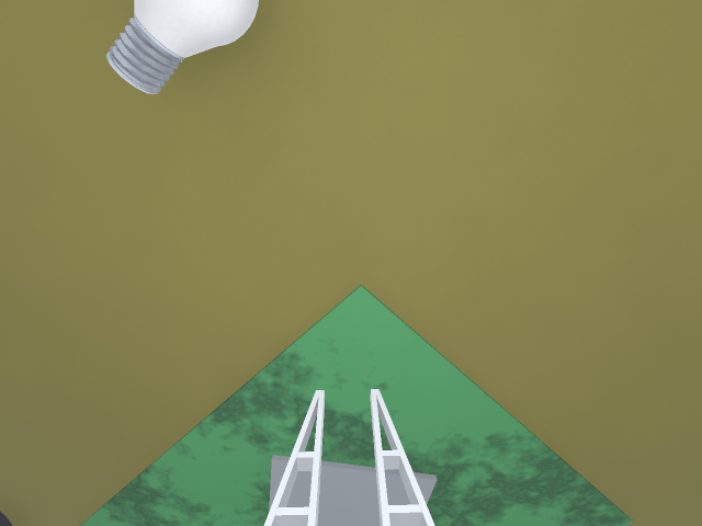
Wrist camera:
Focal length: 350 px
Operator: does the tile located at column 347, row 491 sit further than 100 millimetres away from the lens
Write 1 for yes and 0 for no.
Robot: 1
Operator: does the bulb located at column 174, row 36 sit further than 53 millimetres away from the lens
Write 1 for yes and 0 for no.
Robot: 1
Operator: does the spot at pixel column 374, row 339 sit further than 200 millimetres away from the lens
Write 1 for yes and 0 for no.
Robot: 0
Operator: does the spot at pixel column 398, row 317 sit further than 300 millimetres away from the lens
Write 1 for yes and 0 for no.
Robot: 0
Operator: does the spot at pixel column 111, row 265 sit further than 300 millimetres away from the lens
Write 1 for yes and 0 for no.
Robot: 0
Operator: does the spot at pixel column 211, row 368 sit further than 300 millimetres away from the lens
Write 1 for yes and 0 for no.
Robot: 0
